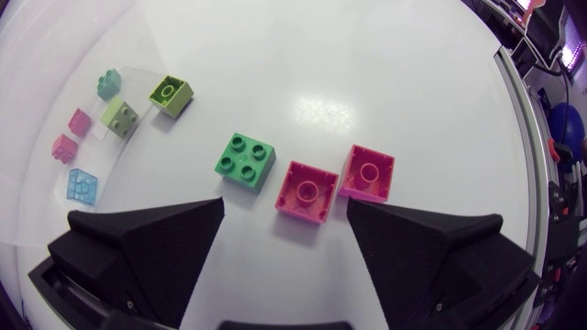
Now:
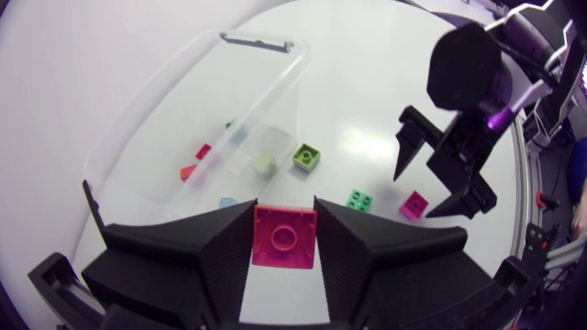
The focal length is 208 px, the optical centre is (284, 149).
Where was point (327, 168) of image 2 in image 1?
[202, 108]
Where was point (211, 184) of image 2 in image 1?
moved
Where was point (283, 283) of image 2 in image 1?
hidden
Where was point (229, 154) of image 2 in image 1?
moved
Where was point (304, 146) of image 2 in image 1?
[167, 79]
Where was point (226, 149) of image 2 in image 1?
moved
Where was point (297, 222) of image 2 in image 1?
moved
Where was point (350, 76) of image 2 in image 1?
out of view
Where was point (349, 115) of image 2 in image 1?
[249, 35]
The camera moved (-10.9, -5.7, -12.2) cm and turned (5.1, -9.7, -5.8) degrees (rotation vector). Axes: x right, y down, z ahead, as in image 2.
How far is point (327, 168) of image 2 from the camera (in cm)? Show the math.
Same point in image 1: (202, 108)
Lens distortion: too large to triangulate
Estimated depth ≈ 31.7 cm
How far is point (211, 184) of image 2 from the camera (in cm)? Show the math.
Same point in image 1: it moved, so can't triangulate
Estimated depth ≈ 14.8 cm
